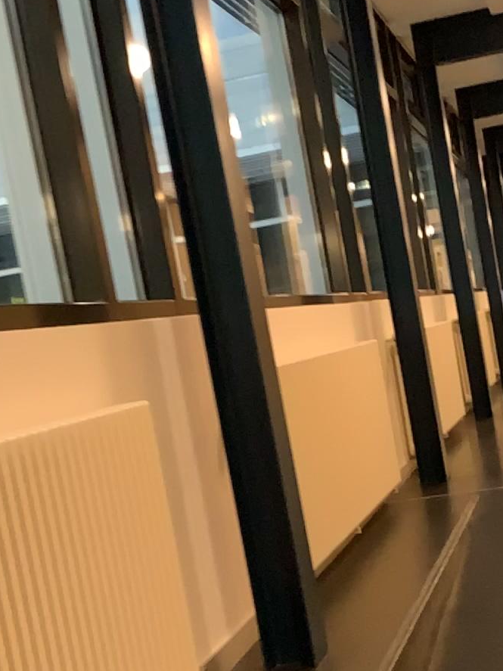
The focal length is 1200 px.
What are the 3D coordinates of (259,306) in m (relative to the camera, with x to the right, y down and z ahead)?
(0.02, -0.08, 3.53)

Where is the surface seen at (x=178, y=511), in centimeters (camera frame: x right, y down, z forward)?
(-20, 50, 341)

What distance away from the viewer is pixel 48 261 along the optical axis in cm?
333

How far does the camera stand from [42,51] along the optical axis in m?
3.32

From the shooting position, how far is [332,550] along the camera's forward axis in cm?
442

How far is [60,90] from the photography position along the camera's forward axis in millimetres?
3384

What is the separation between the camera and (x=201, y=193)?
3.45 meters

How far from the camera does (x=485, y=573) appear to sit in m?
4.53

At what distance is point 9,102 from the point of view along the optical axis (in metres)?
3.24

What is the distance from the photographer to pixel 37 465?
2.39 meters

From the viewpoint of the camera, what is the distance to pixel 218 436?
352 cm
